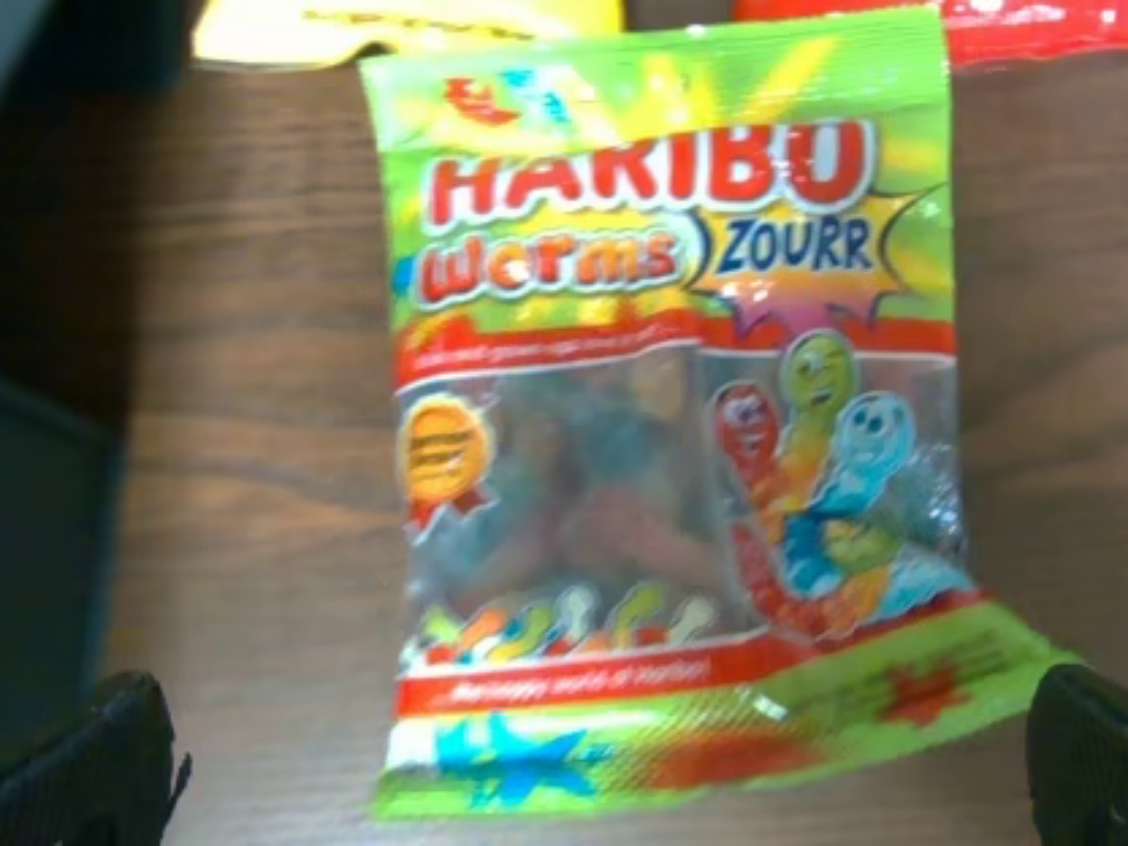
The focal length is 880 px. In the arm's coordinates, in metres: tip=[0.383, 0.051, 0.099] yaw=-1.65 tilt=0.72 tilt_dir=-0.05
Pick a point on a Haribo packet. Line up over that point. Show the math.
Haribo packet: at (706, 622)
Spot straight below the gripper: (596, 712)
Error right in the picture ≈ 0.023 m
Error up in the picture ≈ 0.018 m
Picture right, in the arm's axes = (cos(yaw), sin(yaw)) = (cos(-1.65), sin(-1.65)) = (-0.079, -0.997)
Picture up, in the arm's axes = (-sin(yaw), cos(yaw)) = (0.997, -0.079)
Move = error right × picture right + error up × picture up = 0.023 × (-0.079, -0.997) + 0.018 × (0.997, -0.079) = (0.016, -0.024) m
Target = tip + move = (0.383, 0.051) + (0.016, -0.024) = (0.399, 0.027) m
Length of the move = √(0.016² + (-0.024)²) = 0.029 m
Already lined up (within 0.02 m)? 0.029 ≥ 0.02, so no
